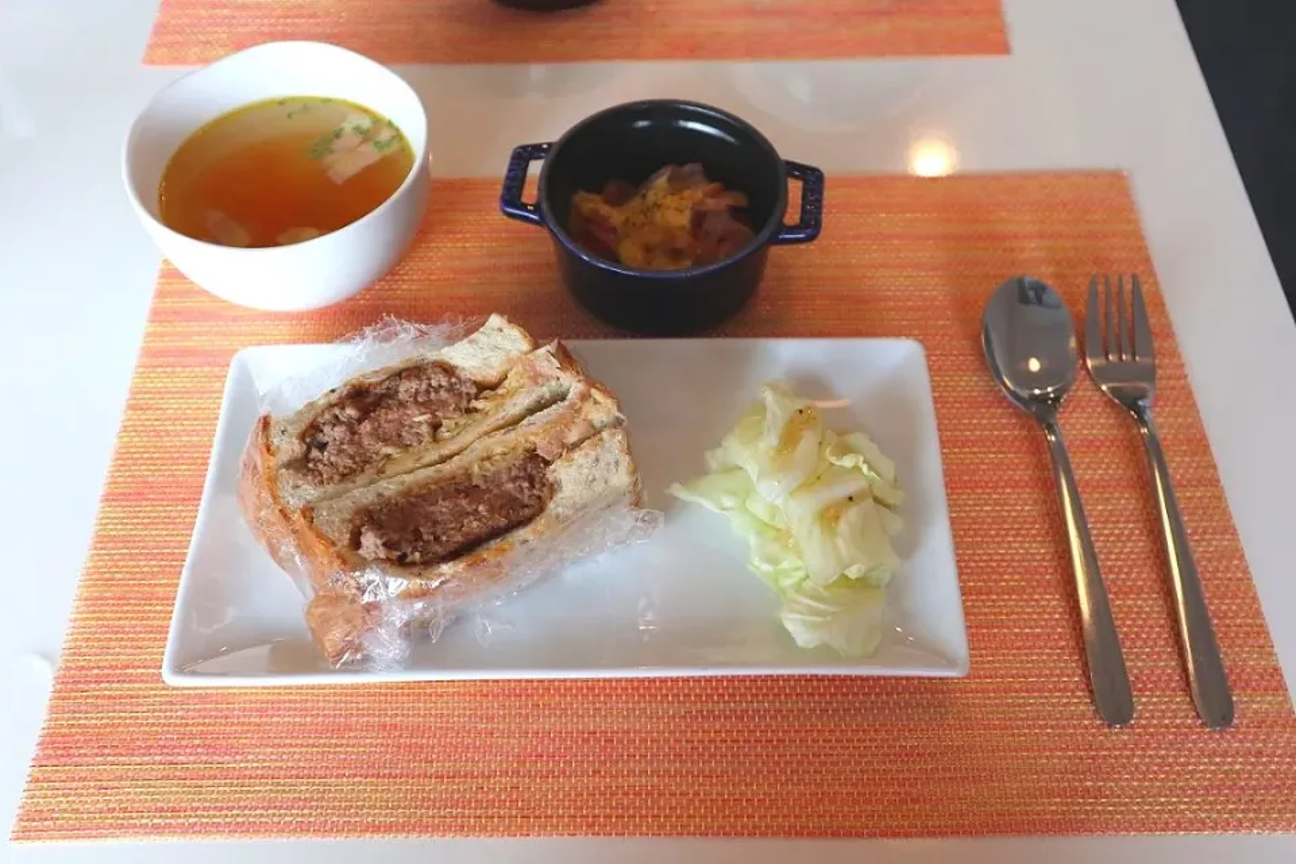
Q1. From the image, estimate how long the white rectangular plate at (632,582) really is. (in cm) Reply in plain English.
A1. I make the white rectangular plate at (632,582) about 27.8 cm.

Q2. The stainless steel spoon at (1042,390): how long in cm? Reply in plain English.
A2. I'd guess 18.4 cm.

